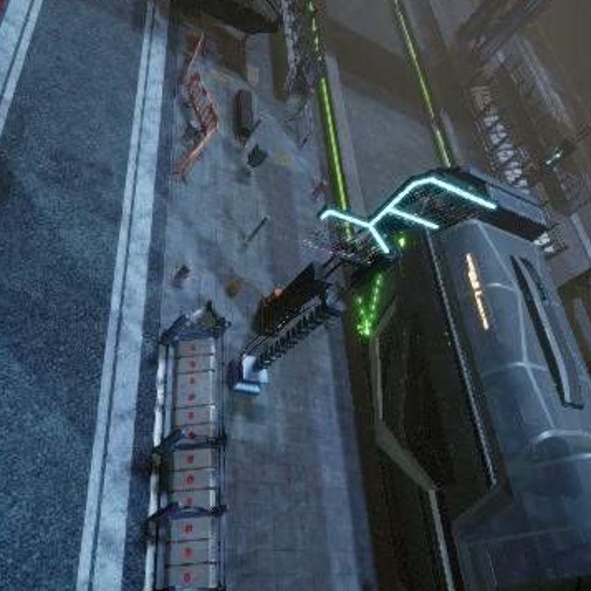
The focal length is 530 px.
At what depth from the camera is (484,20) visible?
29681 millimetres

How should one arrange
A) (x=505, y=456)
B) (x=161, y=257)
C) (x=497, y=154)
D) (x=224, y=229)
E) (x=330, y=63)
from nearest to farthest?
(x=505, y=456)
(x=161, y=257)
(x=224, y=229)
(x=330, y=63)
(x=497, y=154)

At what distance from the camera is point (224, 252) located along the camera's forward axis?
13.3m

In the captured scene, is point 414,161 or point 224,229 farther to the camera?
point 414,161

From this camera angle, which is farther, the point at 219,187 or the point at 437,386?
the point at 219,187

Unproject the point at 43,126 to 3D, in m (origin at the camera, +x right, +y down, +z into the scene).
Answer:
(-5.94, -3.96, 12.29)

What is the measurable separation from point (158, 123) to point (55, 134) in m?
2.96

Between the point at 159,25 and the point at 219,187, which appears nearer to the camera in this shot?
the point at 219,187

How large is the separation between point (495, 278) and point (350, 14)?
66.1 ft

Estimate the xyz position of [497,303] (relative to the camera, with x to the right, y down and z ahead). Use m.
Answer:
(4.82, 0.21, 12.94)

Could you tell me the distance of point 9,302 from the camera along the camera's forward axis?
32.1 ft

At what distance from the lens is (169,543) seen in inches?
349

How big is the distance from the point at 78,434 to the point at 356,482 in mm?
6161

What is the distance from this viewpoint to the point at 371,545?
11.3m

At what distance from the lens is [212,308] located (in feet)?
38.6

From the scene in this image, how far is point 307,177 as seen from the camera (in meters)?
16.8

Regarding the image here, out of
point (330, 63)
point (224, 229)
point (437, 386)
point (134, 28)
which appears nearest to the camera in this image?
point (437, 386)

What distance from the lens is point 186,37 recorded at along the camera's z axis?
56.3ft

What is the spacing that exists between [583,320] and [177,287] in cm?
1741

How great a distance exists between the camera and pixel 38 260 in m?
10.5

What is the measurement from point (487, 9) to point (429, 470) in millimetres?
27961

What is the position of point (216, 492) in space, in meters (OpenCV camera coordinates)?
(-1.55, 3.81, 10.08)

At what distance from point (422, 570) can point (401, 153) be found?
17398 mm
